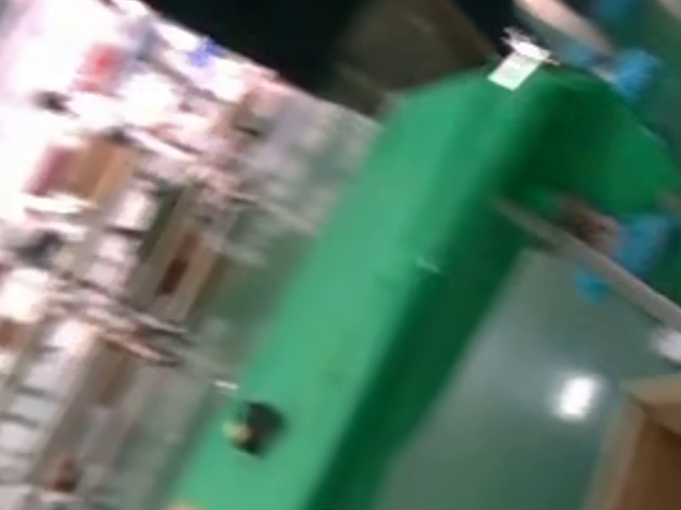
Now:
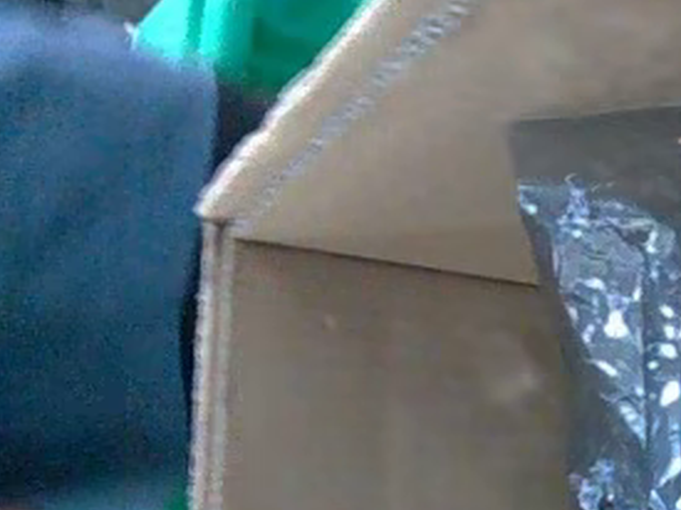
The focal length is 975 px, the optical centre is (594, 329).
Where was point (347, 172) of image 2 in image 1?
out of view
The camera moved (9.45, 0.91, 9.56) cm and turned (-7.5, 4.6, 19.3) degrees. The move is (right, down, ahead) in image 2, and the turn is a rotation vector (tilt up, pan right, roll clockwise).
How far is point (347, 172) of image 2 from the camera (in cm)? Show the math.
Same point in image 1: out of view, so can't triangulate
Depth by eye ~ 22.4 cm
